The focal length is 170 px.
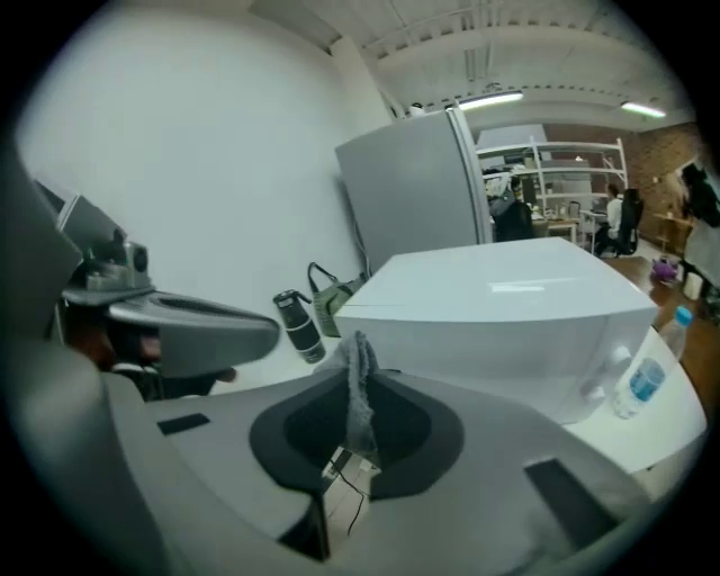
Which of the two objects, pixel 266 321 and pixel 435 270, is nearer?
pixel 266 321

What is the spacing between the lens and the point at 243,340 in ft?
0.288

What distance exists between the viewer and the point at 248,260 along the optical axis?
1.519 feet

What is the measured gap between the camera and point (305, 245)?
2.142 feet

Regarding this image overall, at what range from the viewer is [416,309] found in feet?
0.777

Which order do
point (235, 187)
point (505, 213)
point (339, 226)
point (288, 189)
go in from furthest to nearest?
point (505, 213)
point (339, 226)
point (288, 189)
point (235, 187)

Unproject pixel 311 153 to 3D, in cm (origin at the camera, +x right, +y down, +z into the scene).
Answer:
(-24.1, -64.5, 68.5)

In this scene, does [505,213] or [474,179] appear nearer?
[474,179]

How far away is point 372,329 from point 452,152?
0.708 m

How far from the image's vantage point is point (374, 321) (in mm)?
251

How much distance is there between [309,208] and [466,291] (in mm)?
677

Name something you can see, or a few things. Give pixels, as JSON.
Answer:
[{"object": "grey cloth", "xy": [361, 394]}]

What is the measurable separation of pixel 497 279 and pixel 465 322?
0.411ft

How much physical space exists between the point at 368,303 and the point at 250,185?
0.559 m

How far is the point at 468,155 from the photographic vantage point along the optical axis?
18.89 inches

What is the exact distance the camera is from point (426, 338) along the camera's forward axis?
22.3 centimetres

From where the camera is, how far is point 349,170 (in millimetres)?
665

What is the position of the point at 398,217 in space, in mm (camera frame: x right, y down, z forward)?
(166, -298, 700)
